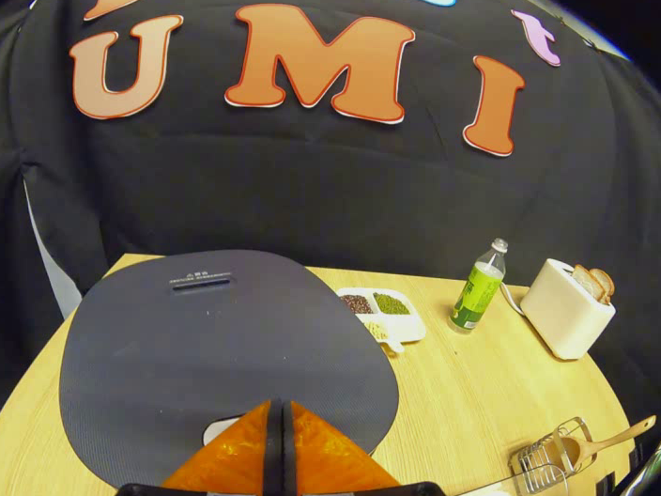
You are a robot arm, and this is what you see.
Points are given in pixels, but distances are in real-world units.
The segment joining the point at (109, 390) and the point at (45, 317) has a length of 0.983 m.
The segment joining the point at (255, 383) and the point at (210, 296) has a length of 0.088 m.
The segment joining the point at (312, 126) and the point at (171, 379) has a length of 0.558 m.
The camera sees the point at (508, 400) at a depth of 0.390 m.
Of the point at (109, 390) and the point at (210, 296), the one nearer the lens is the point at (109, 390).
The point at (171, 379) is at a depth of 0.140 m.
